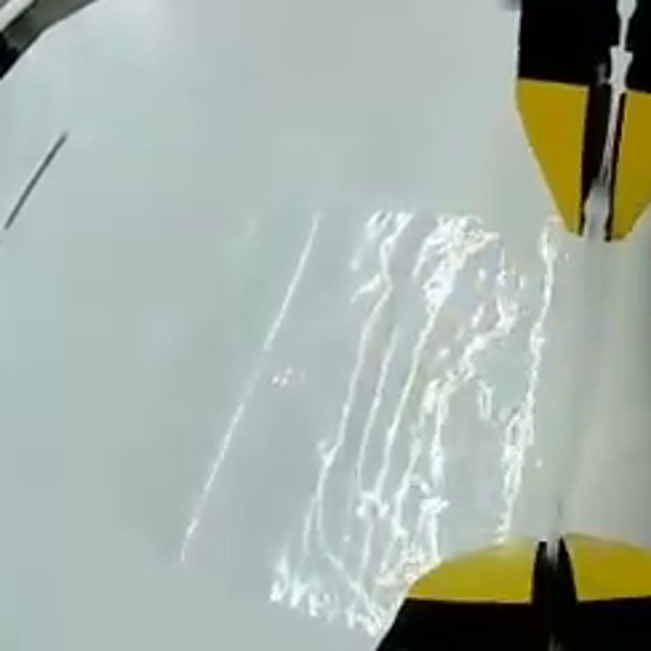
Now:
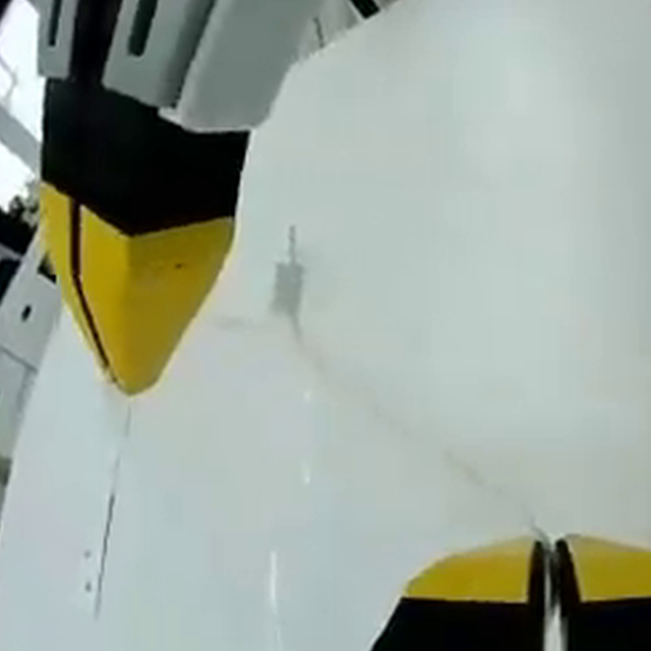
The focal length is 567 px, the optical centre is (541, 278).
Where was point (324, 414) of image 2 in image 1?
[225, 238]
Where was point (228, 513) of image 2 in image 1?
[89, 321]
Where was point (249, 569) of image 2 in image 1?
[93, 387]
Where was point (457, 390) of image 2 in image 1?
[380, 246]
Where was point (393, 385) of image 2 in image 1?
[311, 225]
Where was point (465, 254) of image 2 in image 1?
[429, 119]
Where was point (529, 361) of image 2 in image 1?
[468, 237]
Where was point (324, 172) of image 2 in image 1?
[304, 12]
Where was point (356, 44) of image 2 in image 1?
out of view
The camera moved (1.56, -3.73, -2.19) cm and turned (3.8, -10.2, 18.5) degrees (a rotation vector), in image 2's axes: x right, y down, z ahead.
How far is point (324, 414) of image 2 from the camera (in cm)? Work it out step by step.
In image 1: (225, 238)
Lens distortion: too large to triangulate
Depth by eye ≈ 31.4 cm
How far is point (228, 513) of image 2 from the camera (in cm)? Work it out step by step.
In image 1: (89, 321)
Lens distortion: too large to triangulate
Depth by eye ≈ 30.7 cm
